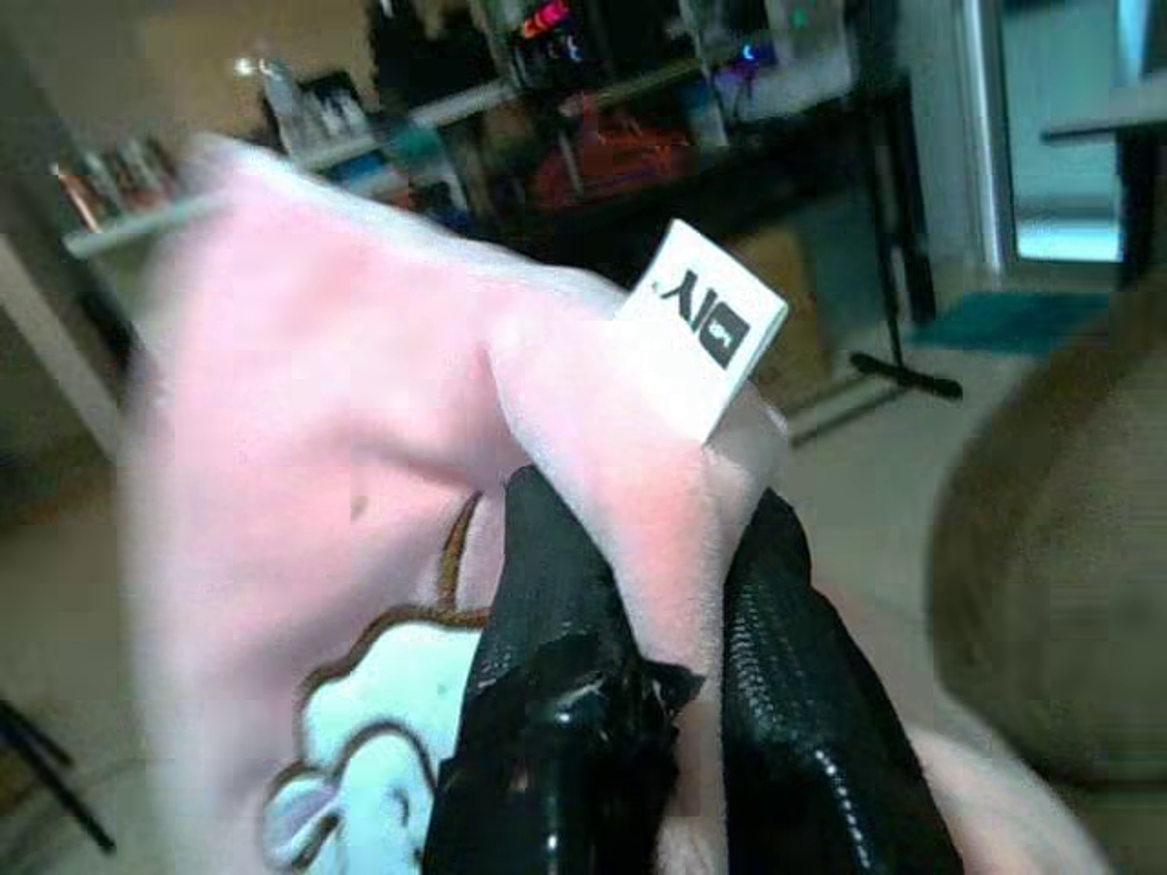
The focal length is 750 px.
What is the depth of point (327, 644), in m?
0.12
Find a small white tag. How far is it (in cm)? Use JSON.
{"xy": [699, 319], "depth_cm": 7.5}
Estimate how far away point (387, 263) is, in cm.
13.2
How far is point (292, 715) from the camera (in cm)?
12.8
